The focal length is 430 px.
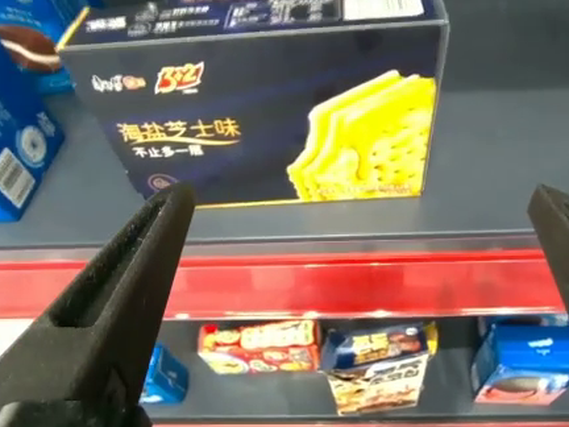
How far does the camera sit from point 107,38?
184 millimetres

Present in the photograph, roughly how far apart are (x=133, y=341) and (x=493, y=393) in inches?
20.67

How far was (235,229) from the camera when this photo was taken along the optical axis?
0.243 m

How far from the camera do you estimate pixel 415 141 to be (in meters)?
0.207

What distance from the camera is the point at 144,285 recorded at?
9.6cm

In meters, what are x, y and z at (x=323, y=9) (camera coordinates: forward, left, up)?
(0.177, -0.016, 0.083)

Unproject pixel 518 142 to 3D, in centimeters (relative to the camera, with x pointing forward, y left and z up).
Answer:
(25.6, -14.6, 4.4)

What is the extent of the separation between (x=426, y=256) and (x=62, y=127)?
260 mm

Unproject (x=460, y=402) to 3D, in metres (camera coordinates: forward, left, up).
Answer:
(0.522, -0.223, -0.240)

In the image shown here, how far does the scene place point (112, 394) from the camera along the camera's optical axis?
3.15 inches

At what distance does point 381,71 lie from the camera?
0.591 ft

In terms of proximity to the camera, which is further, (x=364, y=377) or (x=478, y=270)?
(x=364, y=377)

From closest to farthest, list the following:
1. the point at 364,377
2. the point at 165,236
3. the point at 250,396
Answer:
the point at 165,236 < the point at 364,377 < the point at 250,396

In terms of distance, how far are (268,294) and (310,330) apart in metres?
0.305

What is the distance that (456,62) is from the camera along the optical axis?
1.025ft

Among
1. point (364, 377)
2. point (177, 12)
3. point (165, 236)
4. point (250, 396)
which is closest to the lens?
point (165, 236)

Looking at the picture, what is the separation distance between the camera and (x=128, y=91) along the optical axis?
196 mm

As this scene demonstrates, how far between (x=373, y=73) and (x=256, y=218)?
10.3cm

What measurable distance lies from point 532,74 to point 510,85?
0.84 inches

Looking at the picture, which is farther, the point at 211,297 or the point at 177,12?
the point at 211,297

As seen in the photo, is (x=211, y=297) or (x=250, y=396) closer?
(x=211, y=297)

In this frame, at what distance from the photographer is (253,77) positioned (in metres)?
0.186

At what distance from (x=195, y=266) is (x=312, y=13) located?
5.46 inches
